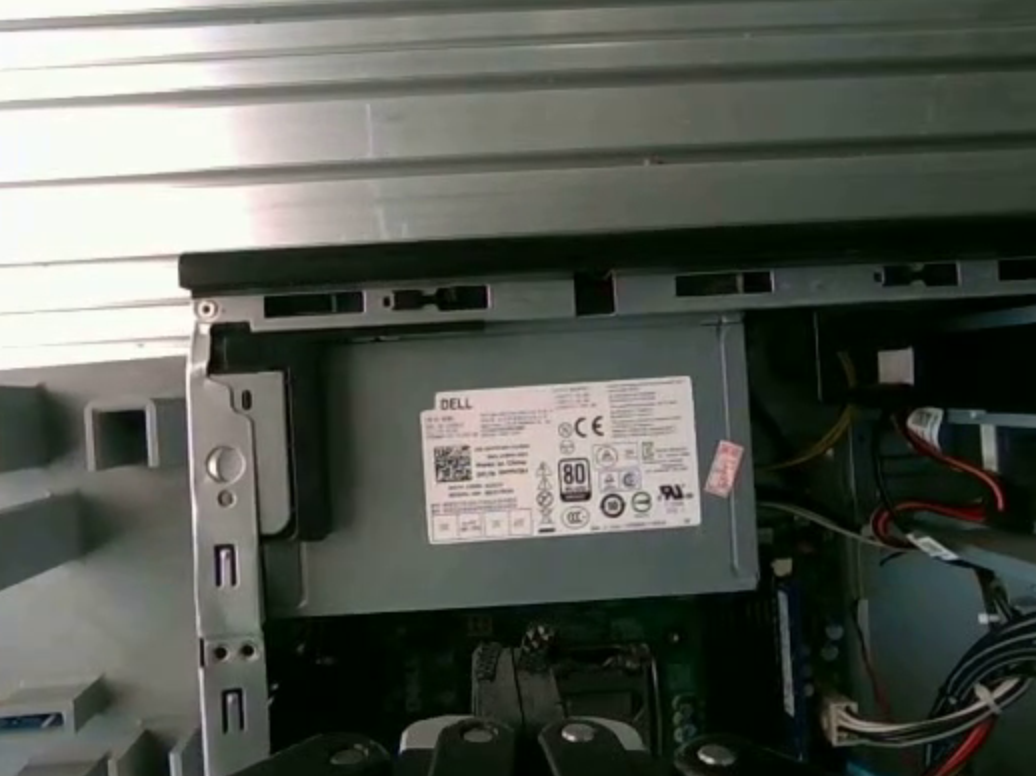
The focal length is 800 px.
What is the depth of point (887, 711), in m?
0.36
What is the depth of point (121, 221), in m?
0.38
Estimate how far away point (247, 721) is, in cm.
20.7
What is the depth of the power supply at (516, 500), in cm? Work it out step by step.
Actual size ≈ 7.7 cm
Opposite edges: (507, 328), (522, 603)
Apparent size = sqrt((522 - 507)^2 + (603 - 328)^2) = 275 px
Depth = focal length * actual size / apparent size = 800 * 7.7 / 275 = 22.4 cm
